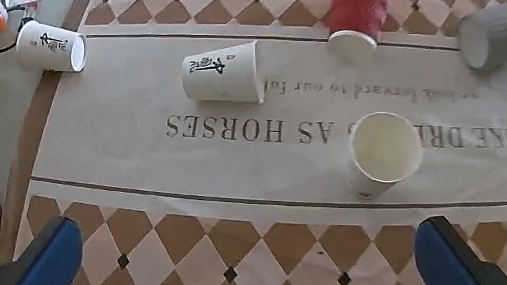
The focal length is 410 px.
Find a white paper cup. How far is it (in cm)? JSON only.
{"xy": [222, 74], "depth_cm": 46.5}
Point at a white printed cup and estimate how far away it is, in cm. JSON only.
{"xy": [43, 47], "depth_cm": 51.0}
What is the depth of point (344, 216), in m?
0.433
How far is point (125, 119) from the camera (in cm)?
51.2
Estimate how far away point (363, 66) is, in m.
0.529
